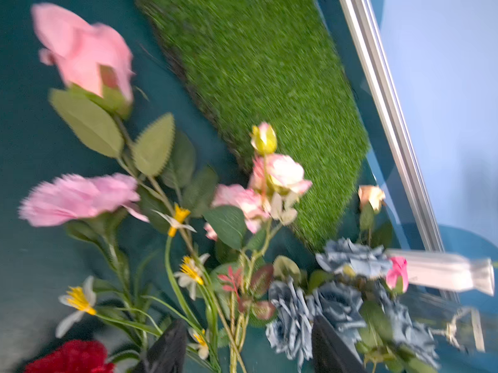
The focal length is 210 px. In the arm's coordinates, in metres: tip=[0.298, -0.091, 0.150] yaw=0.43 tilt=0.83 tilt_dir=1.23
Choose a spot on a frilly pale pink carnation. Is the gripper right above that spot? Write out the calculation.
Frilly pale pink carnation: pixel (76, 197)
Going straight down, the gripper lands at: (165, 268)
Error right in the picture ≈ -0.067 m
Error up in the picture ≈ 0.057 m
Picture right, in the arm's axes = (cos(yaw), sin(yaw)) = (cos(0.43), sin(0.43)) = (0.909, 0.417)
Picture up, in the arm's axes = (-sin(yaw), cos(yaw)) = (-0.417, 0.909)
Move = error right × picture right + error up × picture up = -0.067 × (0.909, 0.417) + 0.057 × (-0.417, 0.909) = (-0.085, 0.024) m
Target = tip + move = (0.298, -0.091) + (-0.085, 0.024) = (0.213, -0.067) m
Length of the move = √((-0.085)² + 0.024²) = 0.088 m
Lined up (within 0.02 m)? 0.088 ≥ 0.02, so no
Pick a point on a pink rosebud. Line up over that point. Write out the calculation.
Pink rosebud: pixel (85, 47)
Going straight down, the gripper lands at: (165, 268)
Error right in the picture ≈ -0.067 m
Error up in the picture ≈ 0.149 m
Picture right, in the arm's axes = (cos(yaw), sin(yaw)) = (cos(0.43), sin(0.43)) = (0.909, 0.417)
Picture up, in the arm's axes = (-sin(yaw), cos(yaw)) = (-0.417, 0.909)
Move = error right × picture right + error up × picture up = -0.067 × (0.909, 0.417) + 0.149 × (-0.417, 0.909) = (-0.123, 0.108) m
Target = tip + move = (0.298, -0.091) + (-0.123, 0.108) = (0.175, 0.017) m
Length of the move = √((-0.123)² + 0.108²) = 0.164 m
Lined up to begin with (within 0.02 m)? 0.164 ≥ 0.02, so no
